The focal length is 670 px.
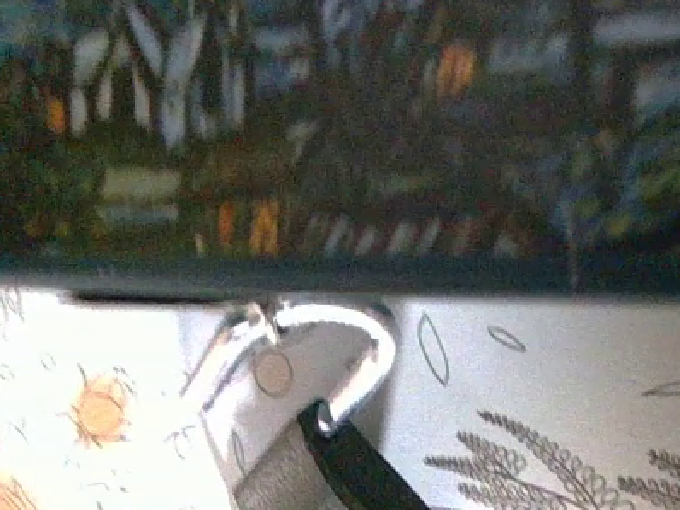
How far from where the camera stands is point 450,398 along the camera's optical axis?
0.118 meters

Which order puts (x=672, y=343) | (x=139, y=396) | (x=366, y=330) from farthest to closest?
(x=139, y=396) → (x=366, y=330) → (x=672, y=343)

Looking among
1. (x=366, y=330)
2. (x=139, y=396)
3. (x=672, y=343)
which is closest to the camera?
(x=672, y=343)

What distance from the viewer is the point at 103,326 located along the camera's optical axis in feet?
0.522

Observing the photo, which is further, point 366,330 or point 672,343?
point 366,330

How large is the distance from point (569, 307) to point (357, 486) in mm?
47

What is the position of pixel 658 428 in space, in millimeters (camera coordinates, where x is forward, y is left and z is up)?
(101, -51, -28)

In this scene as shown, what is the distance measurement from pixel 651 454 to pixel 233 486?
0.273 feet

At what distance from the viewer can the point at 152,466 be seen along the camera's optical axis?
149mm

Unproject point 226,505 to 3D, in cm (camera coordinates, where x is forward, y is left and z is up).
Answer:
(13.9, 2.4, -5.3)

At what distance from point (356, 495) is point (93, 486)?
0.254 ft

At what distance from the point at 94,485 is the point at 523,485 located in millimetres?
101

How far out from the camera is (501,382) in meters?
0.114

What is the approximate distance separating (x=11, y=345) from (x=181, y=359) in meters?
0.055

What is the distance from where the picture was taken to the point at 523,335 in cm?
11.3

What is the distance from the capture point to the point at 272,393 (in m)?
0.136

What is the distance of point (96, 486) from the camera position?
0.157 m

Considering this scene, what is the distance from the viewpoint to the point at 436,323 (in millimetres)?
121

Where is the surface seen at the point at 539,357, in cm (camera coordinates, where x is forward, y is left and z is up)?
(11.1, -3.4, -1.8)

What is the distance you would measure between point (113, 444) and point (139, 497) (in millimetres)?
14

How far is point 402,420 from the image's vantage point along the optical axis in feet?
0.400

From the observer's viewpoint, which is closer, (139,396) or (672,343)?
(672,343)
